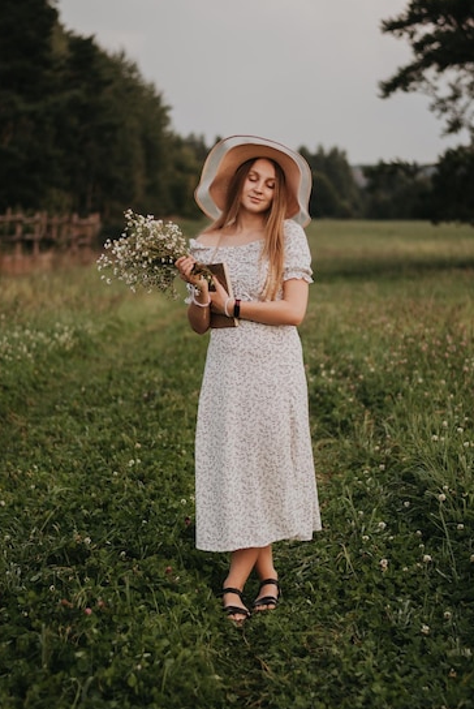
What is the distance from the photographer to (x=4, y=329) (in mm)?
11237

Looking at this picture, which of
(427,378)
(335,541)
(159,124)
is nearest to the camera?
(335,541)

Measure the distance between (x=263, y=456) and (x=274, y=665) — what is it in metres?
1.09

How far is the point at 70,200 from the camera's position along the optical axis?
41.9 metres

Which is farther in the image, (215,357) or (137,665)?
(215,357)

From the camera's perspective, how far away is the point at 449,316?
11.7m

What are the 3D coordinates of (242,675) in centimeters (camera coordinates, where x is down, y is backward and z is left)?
(159, -394, -3)

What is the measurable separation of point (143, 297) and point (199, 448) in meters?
12.9

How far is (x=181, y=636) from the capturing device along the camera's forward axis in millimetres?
3991

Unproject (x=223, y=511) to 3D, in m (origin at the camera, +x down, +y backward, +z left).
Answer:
(0.88, -4.42, 0.08)

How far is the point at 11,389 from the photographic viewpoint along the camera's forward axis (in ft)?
29.4

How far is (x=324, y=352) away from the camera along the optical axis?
1028 centimetres

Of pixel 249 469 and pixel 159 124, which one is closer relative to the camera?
pixel 249 469

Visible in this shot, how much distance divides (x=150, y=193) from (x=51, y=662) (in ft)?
217

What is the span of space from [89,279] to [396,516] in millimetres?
14294

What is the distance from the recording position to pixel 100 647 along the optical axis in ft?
12.4

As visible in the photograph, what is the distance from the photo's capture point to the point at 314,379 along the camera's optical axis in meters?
8.74

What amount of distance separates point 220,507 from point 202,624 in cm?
63

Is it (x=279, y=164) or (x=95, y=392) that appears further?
(x=95, y=392)

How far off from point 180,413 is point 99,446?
107 centimetres

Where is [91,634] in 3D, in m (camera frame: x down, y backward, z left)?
(1.36, -3.86, 0.71)

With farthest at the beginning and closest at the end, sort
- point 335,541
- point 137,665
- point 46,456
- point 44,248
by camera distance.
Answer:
point 44,248, point 46,456, point 335,541, point 137,665

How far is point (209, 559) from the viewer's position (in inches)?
197
